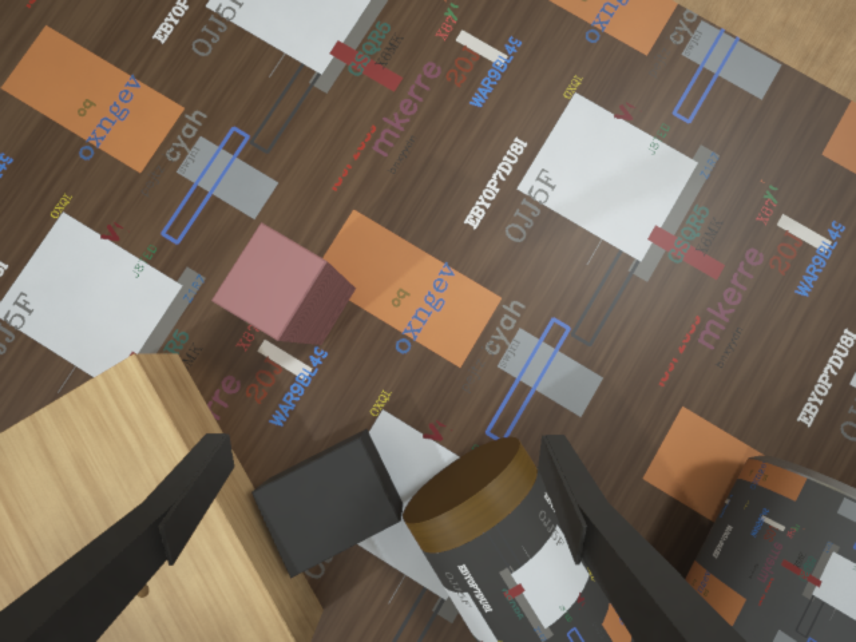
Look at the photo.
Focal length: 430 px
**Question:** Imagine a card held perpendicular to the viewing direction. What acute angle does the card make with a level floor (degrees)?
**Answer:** ~4°

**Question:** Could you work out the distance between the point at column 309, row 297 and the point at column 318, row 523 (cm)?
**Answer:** ~11.9 cm

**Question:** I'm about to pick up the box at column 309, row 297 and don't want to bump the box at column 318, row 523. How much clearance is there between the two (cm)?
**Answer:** ~5.5 cm

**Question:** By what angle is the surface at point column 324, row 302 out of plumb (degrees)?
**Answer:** ~0°

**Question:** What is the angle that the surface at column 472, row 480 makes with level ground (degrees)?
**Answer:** ~90°

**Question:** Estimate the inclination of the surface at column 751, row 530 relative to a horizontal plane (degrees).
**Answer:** ~77°

